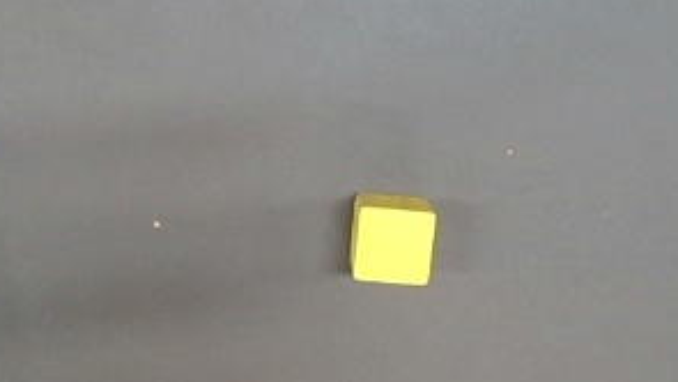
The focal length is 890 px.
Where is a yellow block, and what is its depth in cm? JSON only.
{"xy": [394, 233], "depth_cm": 57.3}
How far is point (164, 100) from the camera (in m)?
0.597
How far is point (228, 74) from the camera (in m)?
0.591
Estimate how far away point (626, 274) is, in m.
0.628
